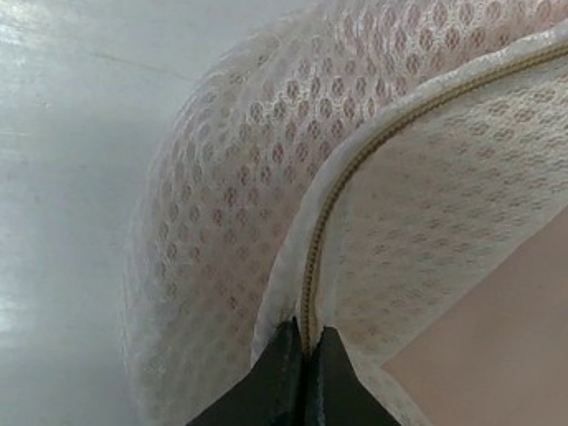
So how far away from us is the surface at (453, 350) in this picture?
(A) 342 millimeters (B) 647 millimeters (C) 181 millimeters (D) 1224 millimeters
C
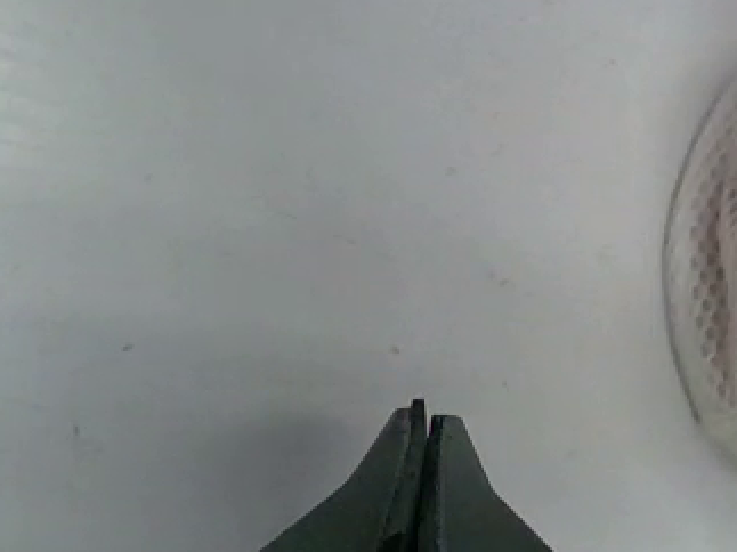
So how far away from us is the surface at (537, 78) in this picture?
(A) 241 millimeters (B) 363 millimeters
A
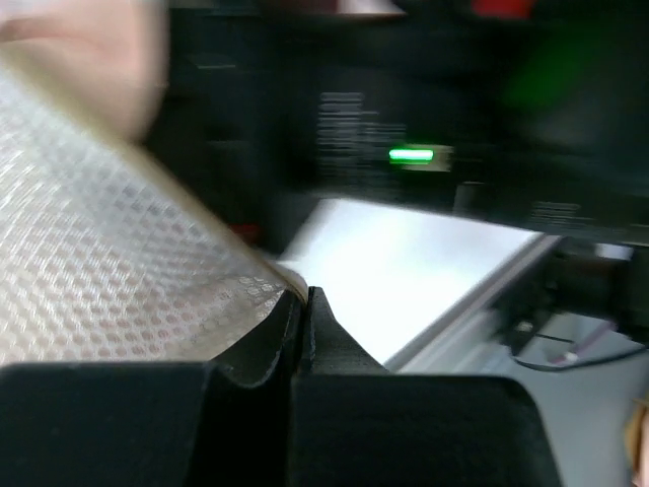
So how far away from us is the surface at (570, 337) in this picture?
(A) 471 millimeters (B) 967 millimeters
A
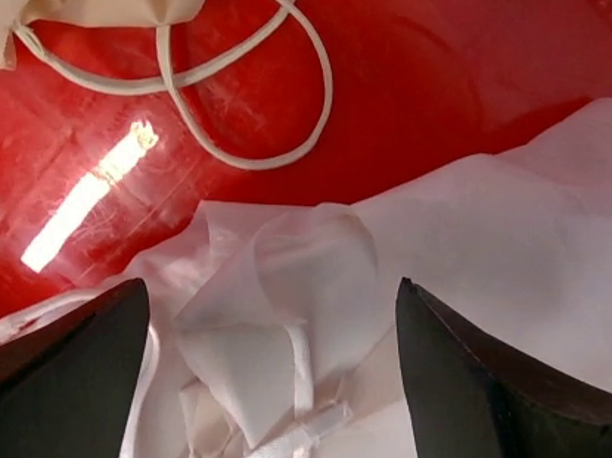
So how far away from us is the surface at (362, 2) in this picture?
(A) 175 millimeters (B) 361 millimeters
A
